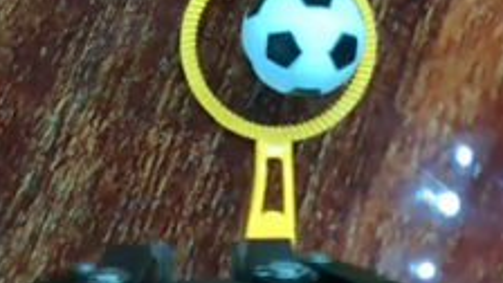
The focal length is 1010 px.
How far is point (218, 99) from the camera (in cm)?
31.1
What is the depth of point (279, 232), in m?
0.31
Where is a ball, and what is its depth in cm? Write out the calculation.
Pixel: (302, 30)
Endpoints: (243, 34), (362, 34)
Size in the image = 362 - 243 = 119 px
Real size ~ 3.3 cm
Depth = focal length * real size / size in the image = 1010 * 3.3 / 119 = 28.0 cm
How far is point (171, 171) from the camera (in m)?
0.31
